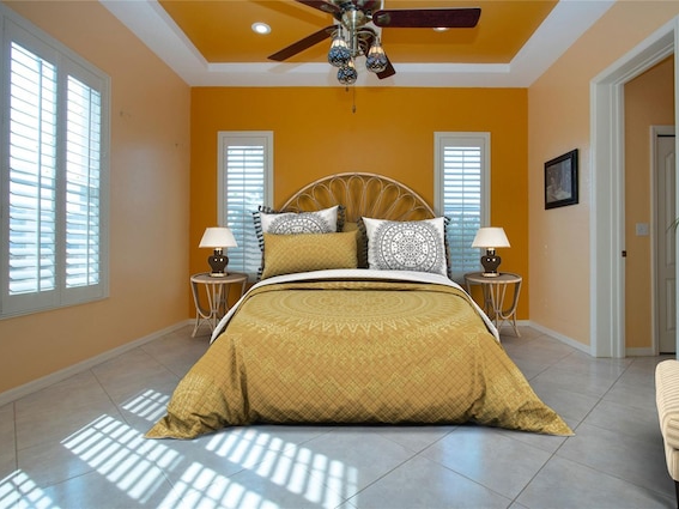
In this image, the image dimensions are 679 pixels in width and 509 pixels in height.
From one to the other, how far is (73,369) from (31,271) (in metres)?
0.74

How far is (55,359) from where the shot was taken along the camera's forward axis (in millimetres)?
2361

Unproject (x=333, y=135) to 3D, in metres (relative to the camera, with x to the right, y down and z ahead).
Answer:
(-0.05, -1.26, 3.83)

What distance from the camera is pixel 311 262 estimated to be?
111 inches

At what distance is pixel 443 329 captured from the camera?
1.70 meters

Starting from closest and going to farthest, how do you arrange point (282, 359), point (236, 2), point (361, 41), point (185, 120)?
point (282, 359) < point (361, 41) < point (236, 2) < point (185, 120)

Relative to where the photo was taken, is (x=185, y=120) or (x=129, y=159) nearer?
(x=129, y=159)

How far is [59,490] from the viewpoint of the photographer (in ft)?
4.32

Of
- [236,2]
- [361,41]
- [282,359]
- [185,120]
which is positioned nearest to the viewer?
[282,359]

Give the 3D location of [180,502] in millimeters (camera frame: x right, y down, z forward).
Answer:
(-531, 832, 1238)

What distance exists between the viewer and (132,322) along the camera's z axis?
3.09 meters

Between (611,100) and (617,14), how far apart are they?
0.57 m

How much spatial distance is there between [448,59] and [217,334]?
126 inches

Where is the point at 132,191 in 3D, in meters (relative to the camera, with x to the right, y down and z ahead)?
(-1.70, -0.52, 3.06)

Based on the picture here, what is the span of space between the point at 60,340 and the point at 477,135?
3.95 m

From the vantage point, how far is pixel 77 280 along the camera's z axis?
250 cm

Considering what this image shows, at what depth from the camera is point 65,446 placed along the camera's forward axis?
1.60 m

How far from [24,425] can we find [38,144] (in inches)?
60.6

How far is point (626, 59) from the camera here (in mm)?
2368

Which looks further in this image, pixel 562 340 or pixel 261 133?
pixel 261 133

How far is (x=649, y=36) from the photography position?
2.16 metres

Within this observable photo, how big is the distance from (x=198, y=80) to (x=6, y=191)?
2336 mm

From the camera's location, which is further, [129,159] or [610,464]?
[129,159]
